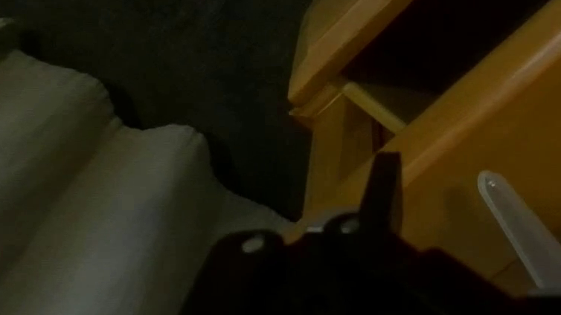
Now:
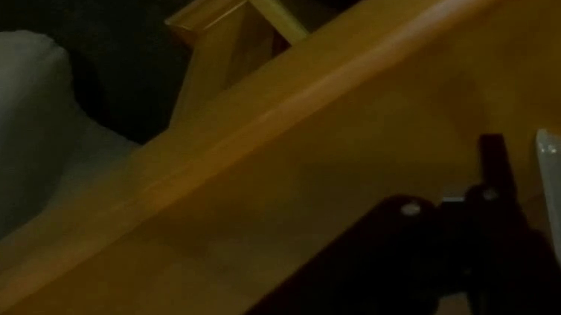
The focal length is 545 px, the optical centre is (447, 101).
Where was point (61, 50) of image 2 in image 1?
[200, 135]
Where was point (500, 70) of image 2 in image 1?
[522, 142]
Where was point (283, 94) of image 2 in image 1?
hidden
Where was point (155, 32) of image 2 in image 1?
[271, 109]
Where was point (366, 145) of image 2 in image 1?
[444, 201]
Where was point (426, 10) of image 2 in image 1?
[469, 113]
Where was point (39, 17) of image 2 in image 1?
[181, 110]
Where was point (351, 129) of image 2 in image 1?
[433, 192]
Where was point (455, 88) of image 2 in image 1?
[495, 158]
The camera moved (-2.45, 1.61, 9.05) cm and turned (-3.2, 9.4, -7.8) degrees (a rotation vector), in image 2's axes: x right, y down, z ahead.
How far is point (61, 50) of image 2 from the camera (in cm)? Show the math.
Match in image 1: (200, 135)
Lens distortion: small
Without the rotation = (200, 135) rotated by (3.2, -9.4, 7.8) degrees = (82, 63)
Disparity in x = 82 − 61 = 21 px
Pixels from centre = 82 − 447 = -365 px
Depth = (focal length × move right − pixels from centre × move ahead) / disparity = (545 × (-2.45) − (-365) × 9.05) / 21 = (-1335.25 − (-3303.25)) / 21 = 1968 / 21 = 93.7 cm
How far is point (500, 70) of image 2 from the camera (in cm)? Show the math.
Match in image 1: (522, 142)
Lens distortion: small
Without the rotation = (522, 142) rotated by (3.2, -9.4, 7.8) degrees = (428, 115)
Disparity in x = 428 − 500 = -72 px
Pixels from centre = 428 − 447 = -19 px
Depth = (focal length × move right − pixels from centre × move ahead) / disparity = (545 × (-2.45) − (-19) × 9.05) / (-72) = (-1335.25 − (-171.95)) / (-72) = -1163.3 / (-72) = 16.2 cm
